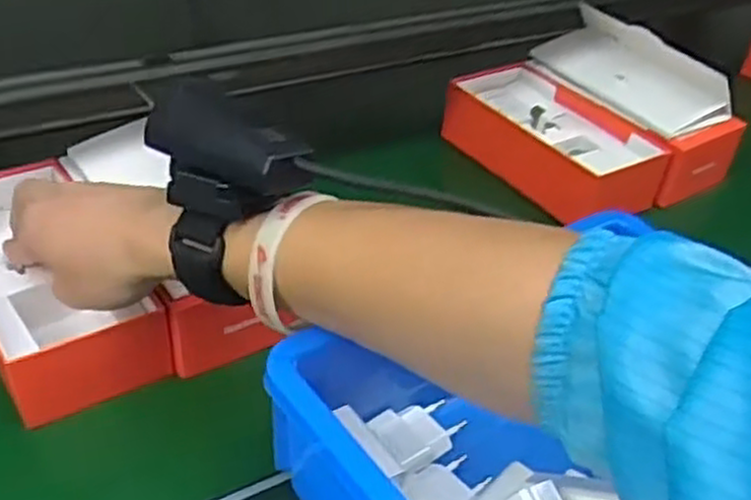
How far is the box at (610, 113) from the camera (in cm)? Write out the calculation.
Edge pixels: (477, 72), (691, 197)
Physical size ≈ 21.1 cm
Size in pixels = √((691 - 477)² + (197 - 72)²) = 248 px
Focal length ≈ 790 px
Depth = focal length × physical size / size in pixels = 790 × 21.1 / 248 = 67.2 cm
